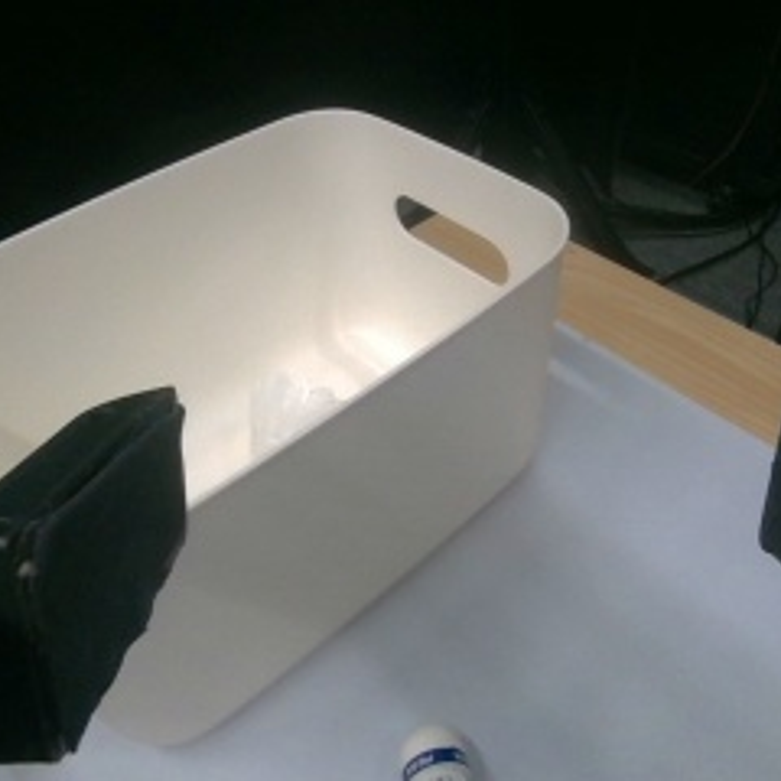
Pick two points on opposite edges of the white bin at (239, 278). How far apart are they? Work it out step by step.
Physical span ≈ 22.4 cm
Edge pixels: (140, 181), (345, 621)
Apparent span = √((345 − 140)² + (621 − 181)²) = 485 px
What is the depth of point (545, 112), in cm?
148.2
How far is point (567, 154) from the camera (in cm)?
149.9
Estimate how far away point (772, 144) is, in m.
1.416
